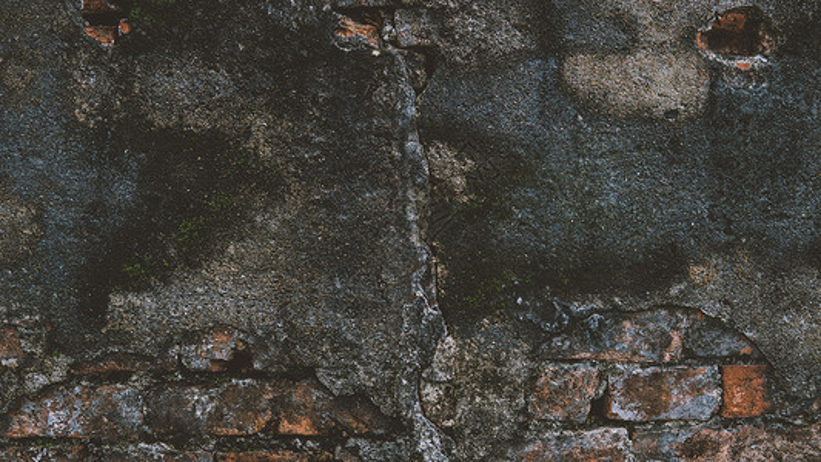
How far is the point at column 364, row 348 from me, looking through this camera?
Answer: 1.057 meters
Camera distance of the small hole in wall at column 738, row 33?
Answer: 1.092 meters
Tell me the distance from the viewpoint to the broken brick fragment at column 663, row 393.
Answer: 1.088 meters
Compute the depth of the point at column 0, row 374 in camera coordinates.
Answer: 1.045 meters
Give me the depth of the point at column 105, row 66.
Answer: 1.030 meters
